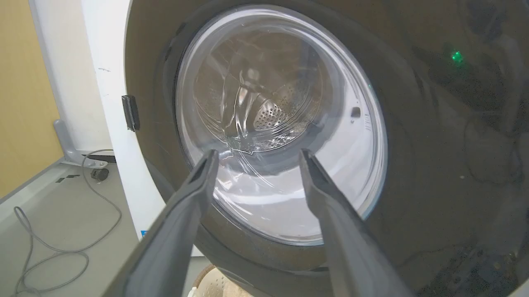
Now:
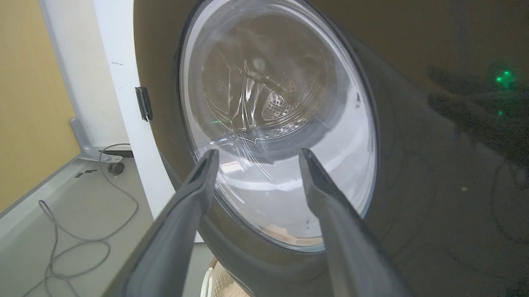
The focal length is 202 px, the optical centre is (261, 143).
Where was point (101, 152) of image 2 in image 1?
[84, 157]
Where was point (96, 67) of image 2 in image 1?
[84, 68]
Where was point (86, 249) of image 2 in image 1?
[63, 261]
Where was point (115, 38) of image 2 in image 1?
[103, 43]
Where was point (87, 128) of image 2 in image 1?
[72, 131]
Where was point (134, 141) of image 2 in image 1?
[118, 149]
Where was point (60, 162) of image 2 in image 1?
[40, 166]
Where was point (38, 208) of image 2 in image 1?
[13, 215]
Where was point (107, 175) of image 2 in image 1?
[89, 181]
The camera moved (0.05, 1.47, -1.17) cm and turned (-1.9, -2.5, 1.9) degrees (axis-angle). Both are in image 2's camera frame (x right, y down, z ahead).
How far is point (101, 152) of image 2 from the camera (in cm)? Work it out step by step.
Match in image 1: (84, 157)
Lens distortion: small
With the camera's turn undone = (84, 157) rotated by (1.9, 2.5, -1.9) degrees = (100, 155)
Shift in y = 155 - 152 = 3 px, too small to triangulate
Estimated depth ≈ 96.8 cm
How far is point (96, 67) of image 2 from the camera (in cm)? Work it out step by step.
Match in image 1: (84, 68)
Lens distortion: too large to triangulate
Estimated depth ≈ 81.3 cm
